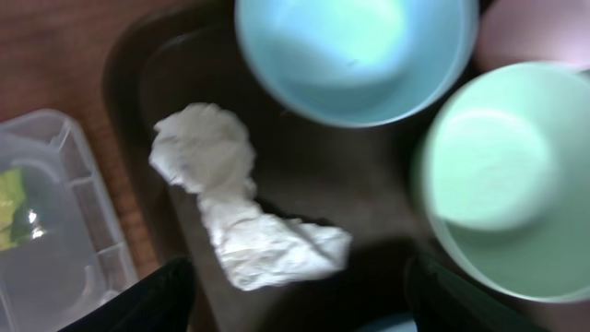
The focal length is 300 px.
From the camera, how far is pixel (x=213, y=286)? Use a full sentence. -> Pixel (x=213, y=286) is at a depth of 7.3 inches.
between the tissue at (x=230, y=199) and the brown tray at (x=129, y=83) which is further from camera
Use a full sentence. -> Measured from the camera, the farther of the tissue at (x=230, y=199) and the brown tray at (x=129, y=83) is the brown tray.
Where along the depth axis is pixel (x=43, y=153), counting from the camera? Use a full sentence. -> Along the camera's viewing axis, pixel (x=43, y=153) is 7.3 inches out.
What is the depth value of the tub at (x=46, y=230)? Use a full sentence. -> In this image, the depth of the tub at (x=46, y=230) is roughly 7.1 inches.
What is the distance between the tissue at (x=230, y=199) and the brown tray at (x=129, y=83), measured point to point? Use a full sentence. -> The estimated distance from the brown tray at (x=129, y=83) to the tissue at (x=230, y=199) is 4.1 inches.
